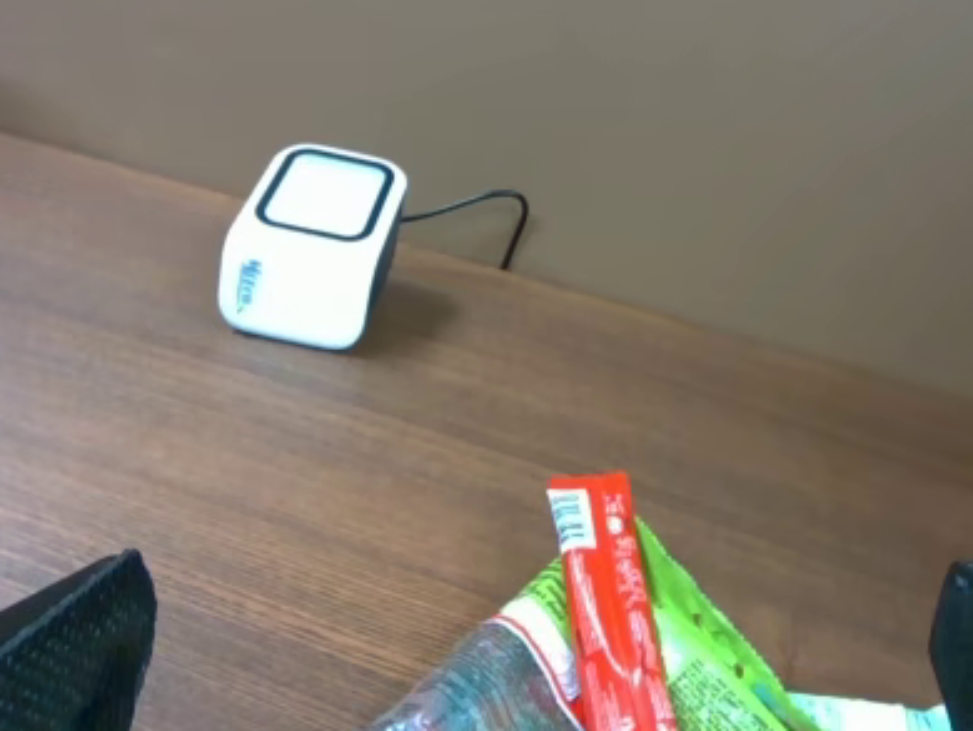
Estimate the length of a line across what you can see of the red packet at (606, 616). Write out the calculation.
True size ~ 2.7 cm
Endpoints: (576, 623), (649, 608)
Size in the image = sqrt((649 - 576)**2 + (623 - 608)**2) = 75 px
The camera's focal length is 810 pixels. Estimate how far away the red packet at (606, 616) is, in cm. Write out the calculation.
Depth = focal length * true size / size in the image = 810 * 2.7 / 75 = 29.2 cm
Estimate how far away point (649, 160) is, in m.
0.593
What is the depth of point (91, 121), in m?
0.680
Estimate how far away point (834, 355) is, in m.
0.625
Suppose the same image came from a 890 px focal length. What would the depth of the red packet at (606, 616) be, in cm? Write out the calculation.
Depth = focal length * true size / size in the image = 890 * 2.7 / 75 = 32.0 cm
